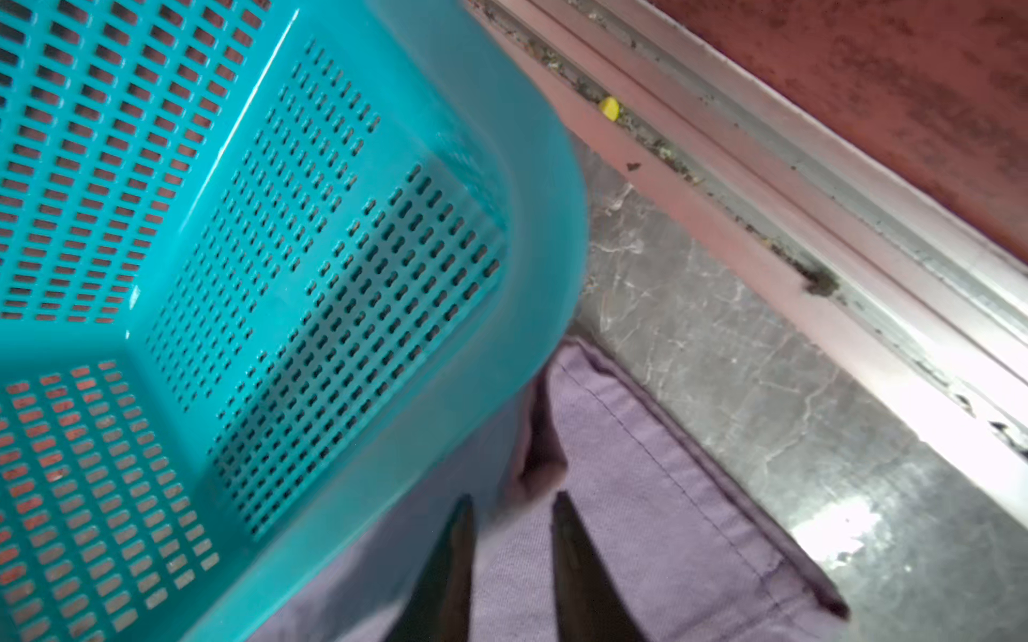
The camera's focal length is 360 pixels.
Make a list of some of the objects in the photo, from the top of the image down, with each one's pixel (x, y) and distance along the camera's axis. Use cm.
- teal plastic basket: [265, 265]; 22.8 cm
- purple cloth: [692, 558]; 15.4 cm

